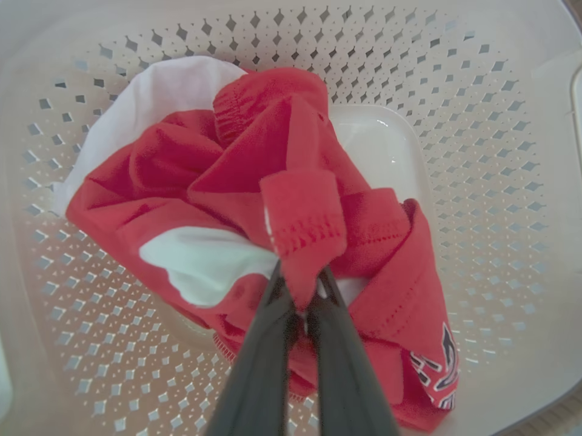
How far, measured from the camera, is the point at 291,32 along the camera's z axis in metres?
0.202

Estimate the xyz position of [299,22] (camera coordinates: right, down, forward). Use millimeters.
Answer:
(6, -126, 195)

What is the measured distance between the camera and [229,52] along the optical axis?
20.9cm

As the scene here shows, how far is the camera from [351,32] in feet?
0.643

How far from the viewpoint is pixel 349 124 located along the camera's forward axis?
0.855 feet

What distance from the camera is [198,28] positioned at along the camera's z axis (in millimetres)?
188

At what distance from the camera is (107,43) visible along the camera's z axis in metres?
0.174

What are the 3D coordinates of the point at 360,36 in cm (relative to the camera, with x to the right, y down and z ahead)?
(4.6, -12.0, 19.7)

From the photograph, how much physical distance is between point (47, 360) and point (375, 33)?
0.284 m

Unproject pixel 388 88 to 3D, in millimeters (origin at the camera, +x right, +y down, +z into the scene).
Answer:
(76, -100, 229)

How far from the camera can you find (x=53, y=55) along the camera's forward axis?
0.536 ft

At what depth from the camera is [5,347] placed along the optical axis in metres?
0.153

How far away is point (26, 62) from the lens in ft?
0.531
